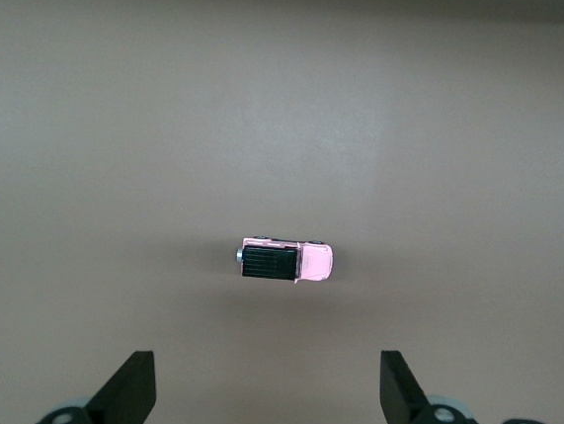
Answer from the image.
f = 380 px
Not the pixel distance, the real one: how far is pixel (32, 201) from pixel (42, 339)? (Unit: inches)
Approximately 8 in.
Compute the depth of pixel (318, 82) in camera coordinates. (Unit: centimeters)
Approximately 53 cm.
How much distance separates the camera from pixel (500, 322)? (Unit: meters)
Approximately 0.55 m.
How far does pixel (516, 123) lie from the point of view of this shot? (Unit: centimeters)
Approximately 53 cm.
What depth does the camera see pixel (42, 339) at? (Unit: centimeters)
Approximately 57 cm.
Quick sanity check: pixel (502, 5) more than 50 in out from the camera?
No.
